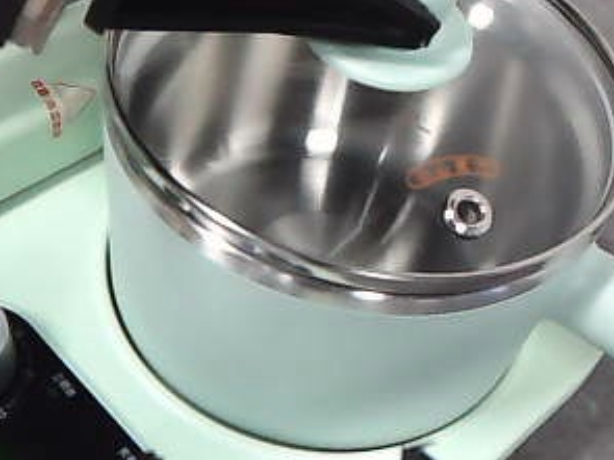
| estimated depth of pixel (282, 375) | 265mm. |
| estimated depth of pixel (408, 19) | 237mm. |
| estimated depth of pixel (82, 302) | 319mm. |
| estimated depth of pixel (155, 184) | 240mm. |
| estimated depth of pixel (573, 361) | 335mm. |
| estimated depth of pixel (577, 69) | 289mm. |
| distance camera to pixel (400, 442) | 302mm. |
